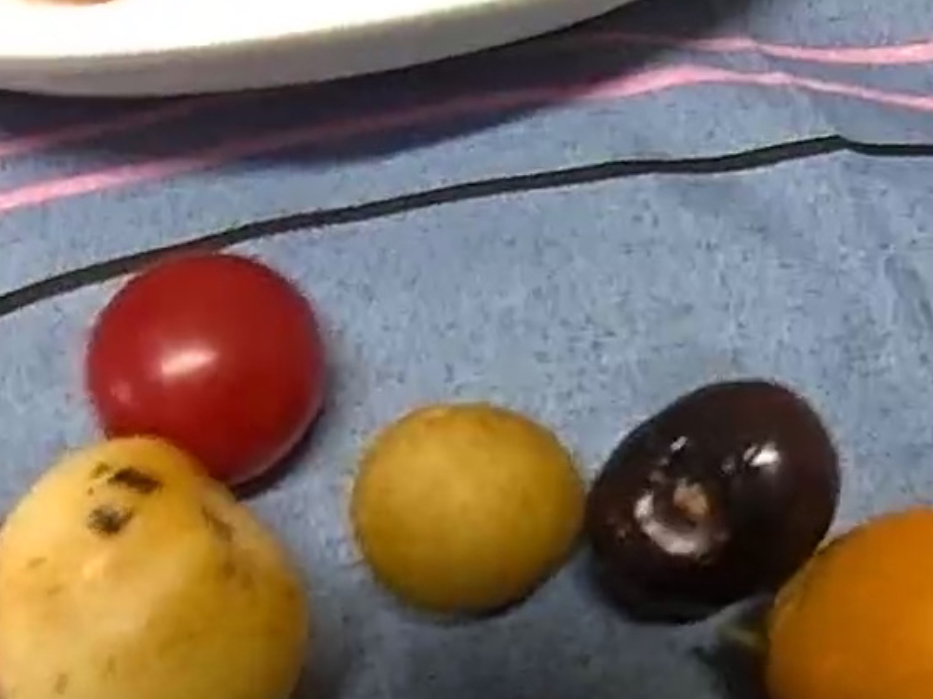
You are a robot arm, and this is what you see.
**Question:** To carry something from the orange fruit at [918, 640] over to the small yellow fruit at [467, 509], which direction in the camera image does the arm travel, left or right?
**Answer:** left

**Question:** From the camera's viewpoint, should the large yellow fruit at [138, 600] be moved left or right to close the sideways gap to the small yellow fruit at [467, 509]?
**Answer:** right

**Question:** If y increases upward from the bottom of the image, is the y of the orange fruit at [918, 640] minus the y of the dark plum positive or negative?
**Answer:** negative

**Question:** To list the orange fruit at [918, 640] ahead of the large yellow fruit at [138, 600] when naming things across the image from one edge to the other, which edge, right or left, do you begin at?
**Answer:** right

**Question:** To group a napkin with the blue cloth at [923, 234], which side of the photo, left or right, should it be placed on?
**Answer:** right

